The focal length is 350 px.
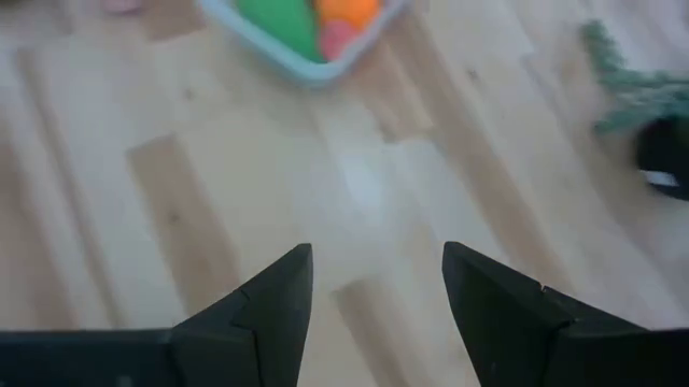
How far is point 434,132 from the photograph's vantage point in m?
0.285

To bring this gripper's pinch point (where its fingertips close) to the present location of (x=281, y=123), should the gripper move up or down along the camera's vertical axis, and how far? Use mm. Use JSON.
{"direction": "up", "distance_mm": 74}

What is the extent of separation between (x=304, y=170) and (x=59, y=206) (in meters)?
0.163

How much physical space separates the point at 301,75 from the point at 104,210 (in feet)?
0.523

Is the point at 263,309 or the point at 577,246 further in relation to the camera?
the point at 577,246

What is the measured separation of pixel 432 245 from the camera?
0.262 meters

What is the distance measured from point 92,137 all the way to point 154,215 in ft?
0.238

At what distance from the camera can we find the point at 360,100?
0.281 meters

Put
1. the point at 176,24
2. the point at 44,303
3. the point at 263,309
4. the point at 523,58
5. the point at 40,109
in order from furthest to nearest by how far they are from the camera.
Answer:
the point at 523,58 → the point at 176,24 → the point at 40,109 → the point at 44,303 → the point at 263,309

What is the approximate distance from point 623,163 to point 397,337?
25.4 centimetres

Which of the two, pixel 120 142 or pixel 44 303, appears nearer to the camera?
pixel 44 303

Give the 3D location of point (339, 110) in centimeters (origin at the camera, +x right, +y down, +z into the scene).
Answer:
(-0.5, -6.8, 27.6)

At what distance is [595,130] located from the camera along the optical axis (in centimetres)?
31.0

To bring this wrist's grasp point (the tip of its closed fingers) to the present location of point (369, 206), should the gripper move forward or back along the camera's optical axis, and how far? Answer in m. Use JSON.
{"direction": "forward", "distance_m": 0.152}

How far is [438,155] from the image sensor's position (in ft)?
0.919

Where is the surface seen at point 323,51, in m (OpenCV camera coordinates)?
(-0.015, -0.102, 0.244)

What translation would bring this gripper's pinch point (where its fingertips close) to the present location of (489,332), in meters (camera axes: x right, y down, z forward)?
(0.022, 0.012, -0.030)

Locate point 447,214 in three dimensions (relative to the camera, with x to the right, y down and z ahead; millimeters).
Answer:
(78, 14, 270)

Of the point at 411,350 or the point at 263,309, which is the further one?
the point at 411,350

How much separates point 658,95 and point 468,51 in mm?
147

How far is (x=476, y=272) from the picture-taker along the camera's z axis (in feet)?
0.274

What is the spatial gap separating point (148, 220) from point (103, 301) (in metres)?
0.056

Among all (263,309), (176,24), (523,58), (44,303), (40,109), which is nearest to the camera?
(263,309)

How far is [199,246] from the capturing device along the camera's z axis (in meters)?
0.237

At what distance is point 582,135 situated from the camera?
307mm

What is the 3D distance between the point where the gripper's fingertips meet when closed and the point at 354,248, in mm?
145

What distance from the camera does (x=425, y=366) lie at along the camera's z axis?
24.1 centimetres
